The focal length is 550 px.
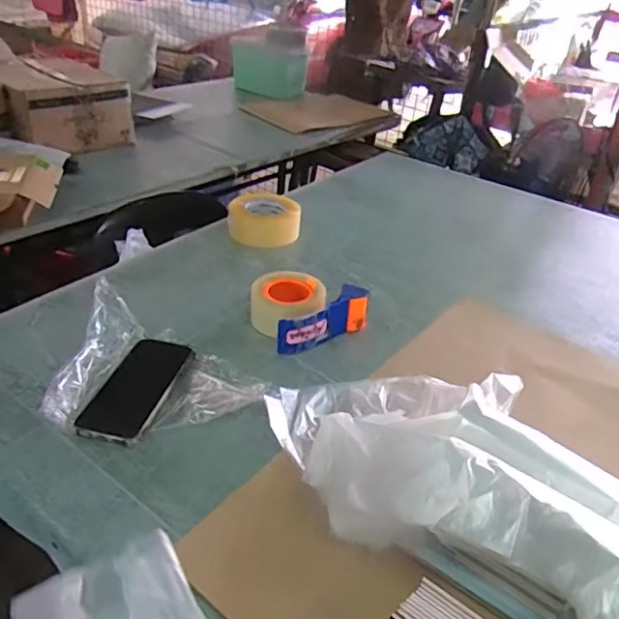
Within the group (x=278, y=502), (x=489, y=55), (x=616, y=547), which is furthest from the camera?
(x=489, y=55)

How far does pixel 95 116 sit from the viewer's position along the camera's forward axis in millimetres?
1870

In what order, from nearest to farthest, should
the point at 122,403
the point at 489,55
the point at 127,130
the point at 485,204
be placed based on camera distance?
the point at 122,403, the point at 485,204, the point at 127,130, the point at 489,55

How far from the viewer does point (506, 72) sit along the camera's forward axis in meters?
2.24

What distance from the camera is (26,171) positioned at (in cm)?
149.7

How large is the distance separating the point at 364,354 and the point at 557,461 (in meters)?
0.33

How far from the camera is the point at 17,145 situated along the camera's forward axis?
5.693 ft

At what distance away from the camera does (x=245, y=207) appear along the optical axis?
1.05 m

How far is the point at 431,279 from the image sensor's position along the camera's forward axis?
3.280ft

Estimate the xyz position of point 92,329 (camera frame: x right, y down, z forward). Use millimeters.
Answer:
(-290, 26, 731)

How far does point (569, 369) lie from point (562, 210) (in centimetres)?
78.2

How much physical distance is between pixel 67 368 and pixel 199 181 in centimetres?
110.7

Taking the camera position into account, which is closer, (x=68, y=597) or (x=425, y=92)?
(x=68, y=597)

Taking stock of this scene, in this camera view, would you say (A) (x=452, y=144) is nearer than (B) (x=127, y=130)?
No

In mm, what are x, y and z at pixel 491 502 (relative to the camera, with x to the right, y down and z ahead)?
(142, 151, 428)

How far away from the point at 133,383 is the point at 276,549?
280 millimetres

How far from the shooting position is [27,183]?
1.41 meters

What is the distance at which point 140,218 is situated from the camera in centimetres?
135.7

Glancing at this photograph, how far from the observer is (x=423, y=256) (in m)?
1.09

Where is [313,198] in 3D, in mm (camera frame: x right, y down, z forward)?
(10, -256, 1268)

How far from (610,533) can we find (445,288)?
23.54 inches

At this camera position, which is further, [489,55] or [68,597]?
[489,55]

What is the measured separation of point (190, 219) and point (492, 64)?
153.4 centimetres
